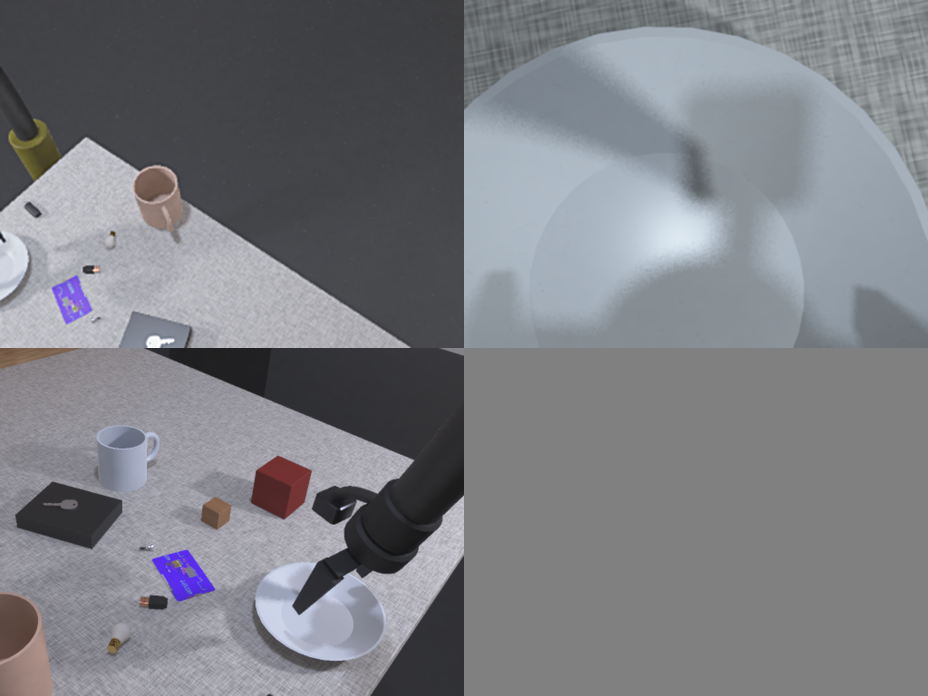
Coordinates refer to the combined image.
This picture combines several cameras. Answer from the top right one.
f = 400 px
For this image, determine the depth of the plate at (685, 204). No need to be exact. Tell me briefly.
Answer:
Seen from the camera, the plate at (685, 204) lies at a depth of 13cm.
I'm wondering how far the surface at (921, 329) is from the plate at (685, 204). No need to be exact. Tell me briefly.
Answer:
The distance separating the plate at (685, 204) and the surface at (921, 329) is roughly 8cm.
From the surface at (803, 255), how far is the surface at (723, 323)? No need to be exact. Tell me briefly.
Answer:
A string stretched from the surface at (803, 255) to the surface at (723, 323) would measure 3cm.
